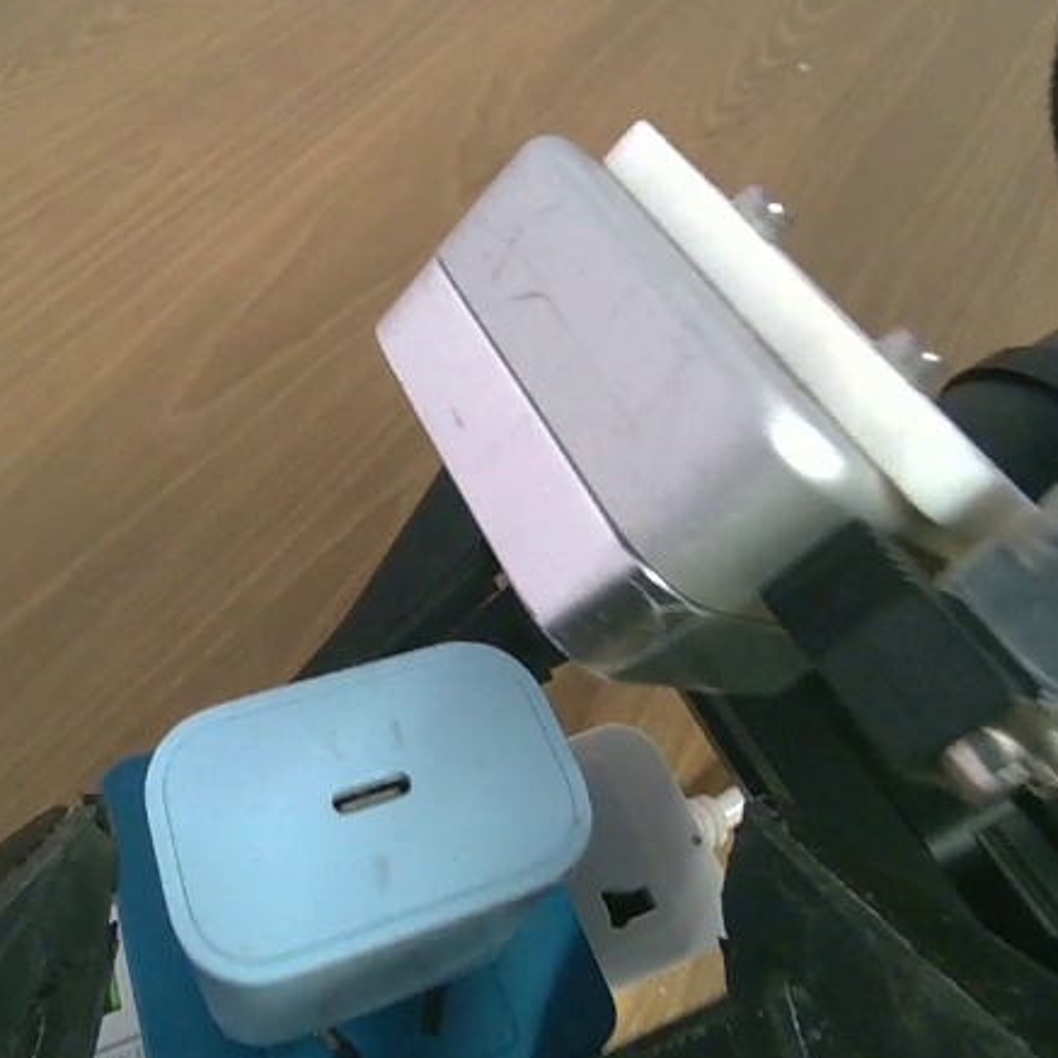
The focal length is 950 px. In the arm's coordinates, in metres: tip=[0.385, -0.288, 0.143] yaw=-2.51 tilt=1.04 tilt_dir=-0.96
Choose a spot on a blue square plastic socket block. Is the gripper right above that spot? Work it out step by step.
Blue square plastic socket block: pixel (529, 1015)
Going straight down, the gripper lands at: (417, 864)
Error right in the picture ≈ 0.016 m
Error up in the picture ≈ -0.009 m
Picture right, in the arm's axes = (cos(yaw), sin(yaw)) = (cos(-2.51), sin(-2.51)) = (-0.807, -0.590)
Picture up, in the arm's axes = (-sin(yaw), cos(yaw)) = (0.590, -0.807)
Move = error right × picture right + error up × picture up = 0.016 × (-0.807, -0.590) + (-0.009) × (0.590, -0.807) = (-0.018, -0.002) m
Goal = tip + move = (0.385, -0.288) + (-0.018, -0.002) = (0.367, -0.290) m
Length of the move = √((-0.018)² + (-0.002)²) = 0.018 m
Lined up (within 0.02 m)? 0.018 < 0.02, so yes
